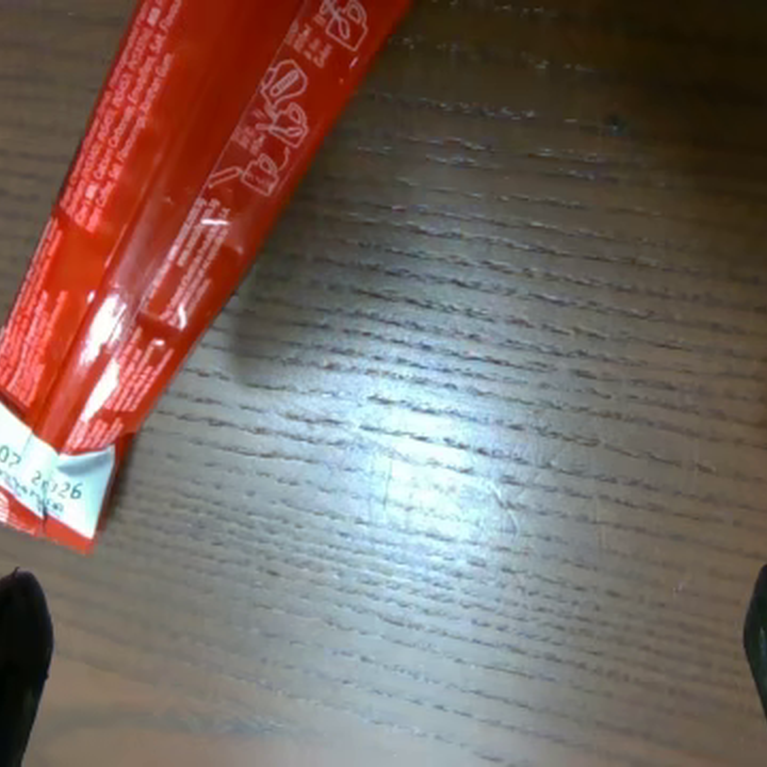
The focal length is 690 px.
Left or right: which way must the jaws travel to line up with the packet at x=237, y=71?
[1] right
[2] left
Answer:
2
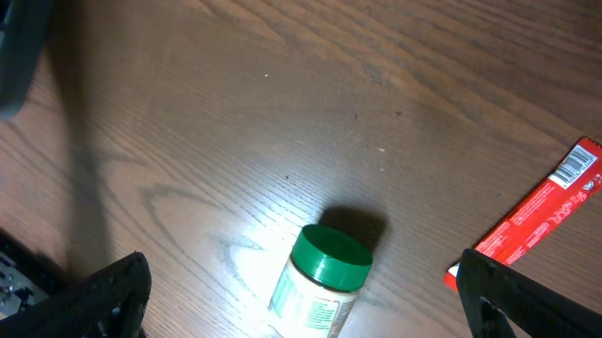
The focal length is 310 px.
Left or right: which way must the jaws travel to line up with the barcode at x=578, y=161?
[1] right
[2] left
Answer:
1
